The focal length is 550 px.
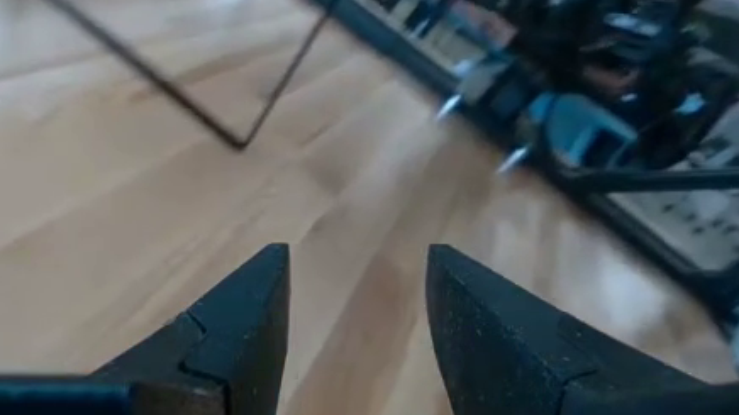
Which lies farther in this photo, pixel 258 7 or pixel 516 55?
pixel 516 55

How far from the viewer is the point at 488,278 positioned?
0.091m

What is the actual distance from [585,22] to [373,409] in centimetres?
41.8

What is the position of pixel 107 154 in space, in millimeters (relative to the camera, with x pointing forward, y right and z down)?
(286, -143, -29)

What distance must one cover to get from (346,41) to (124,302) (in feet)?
1.670

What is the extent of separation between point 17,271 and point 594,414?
22.4 cm

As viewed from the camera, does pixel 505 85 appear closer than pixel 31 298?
No

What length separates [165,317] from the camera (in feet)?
0.787

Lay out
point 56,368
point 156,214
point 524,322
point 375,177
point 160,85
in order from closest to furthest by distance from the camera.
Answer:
point 524,322, point 56,368, point 156,214, point 160,85, point 375,177

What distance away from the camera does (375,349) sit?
308 mm

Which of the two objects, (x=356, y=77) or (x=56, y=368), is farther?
(x=356, y=77)

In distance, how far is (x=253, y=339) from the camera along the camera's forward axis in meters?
0.067

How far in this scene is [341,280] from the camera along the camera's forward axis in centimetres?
33.4

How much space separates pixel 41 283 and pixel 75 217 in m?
0.041

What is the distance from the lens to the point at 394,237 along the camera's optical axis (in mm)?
404

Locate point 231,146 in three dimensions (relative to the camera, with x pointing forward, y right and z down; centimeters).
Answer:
(36.4, -9.4, -4.1)

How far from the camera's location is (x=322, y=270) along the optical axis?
1.081ft

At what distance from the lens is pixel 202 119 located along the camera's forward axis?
0.363 meters

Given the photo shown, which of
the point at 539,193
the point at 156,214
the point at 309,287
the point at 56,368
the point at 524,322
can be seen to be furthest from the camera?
the point at 539,193

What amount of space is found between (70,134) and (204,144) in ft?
0.281

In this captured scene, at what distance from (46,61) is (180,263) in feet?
0.523

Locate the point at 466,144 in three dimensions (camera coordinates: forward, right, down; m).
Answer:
(0.654, 0.112, -0.074)

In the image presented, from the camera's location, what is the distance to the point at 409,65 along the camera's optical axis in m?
0.735
